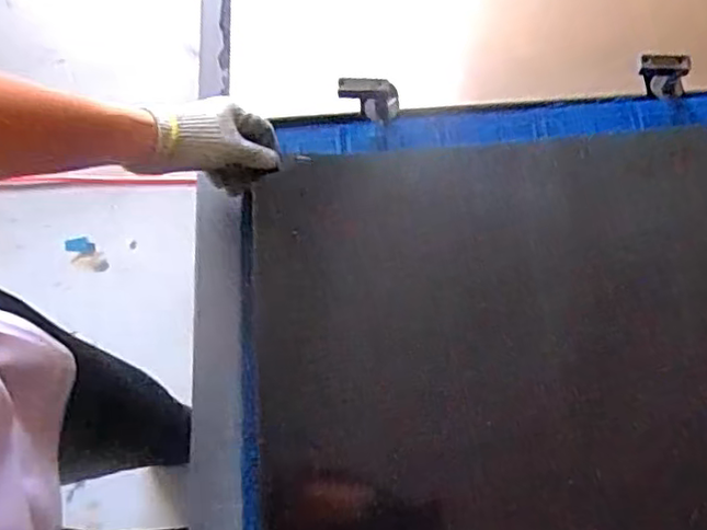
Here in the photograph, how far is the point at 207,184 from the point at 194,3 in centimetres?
102.3

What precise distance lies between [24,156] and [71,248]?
876 millimetres

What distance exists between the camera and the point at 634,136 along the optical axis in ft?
2.235

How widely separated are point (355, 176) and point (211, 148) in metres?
0.159

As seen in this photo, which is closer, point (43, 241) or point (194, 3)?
point (43, 241)

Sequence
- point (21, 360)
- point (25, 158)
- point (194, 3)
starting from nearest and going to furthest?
point (21, 360), point (25, 158), point (194, 3)

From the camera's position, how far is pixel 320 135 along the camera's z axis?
710mm

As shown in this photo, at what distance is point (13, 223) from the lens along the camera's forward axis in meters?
1.372

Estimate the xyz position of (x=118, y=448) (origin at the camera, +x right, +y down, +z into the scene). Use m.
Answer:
(-0.280, 0.223, 0.901)

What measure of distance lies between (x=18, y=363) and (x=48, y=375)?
0.087 ft

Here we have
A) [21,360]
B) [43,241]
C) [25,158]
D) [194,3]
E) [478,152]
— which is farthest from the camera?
[194,3]

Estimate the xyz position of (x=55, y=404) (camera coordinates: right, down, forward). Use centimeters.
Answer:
(-20.8, 9.9, 53.1)

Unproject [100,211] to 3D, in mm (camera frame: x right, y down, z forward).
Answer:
(-474, -104, 1405)

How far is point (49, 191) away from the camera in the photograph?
1.426 metres

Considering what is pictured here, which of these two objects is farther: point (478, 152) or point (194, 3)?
point (194, 3)

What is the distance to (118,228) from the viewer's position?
140.1 cm

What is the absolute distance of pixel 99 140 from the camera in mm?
571

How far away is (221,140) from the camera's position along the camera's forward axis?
0.614 m

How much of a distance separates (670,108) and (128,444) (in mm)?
745

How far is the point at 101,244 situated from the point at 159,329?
195 mm

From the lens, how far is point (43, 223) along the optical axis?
1.392 m

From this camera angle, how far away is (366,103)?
71.2 cm

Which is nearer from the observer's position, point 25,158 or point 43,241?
point 25,158
